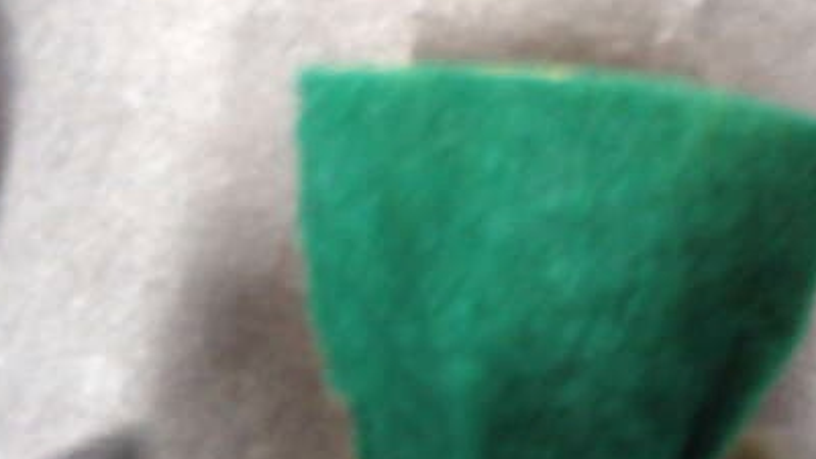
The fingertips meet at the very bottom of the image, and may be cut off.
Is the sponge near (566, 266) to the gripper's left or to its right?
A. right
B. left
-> A
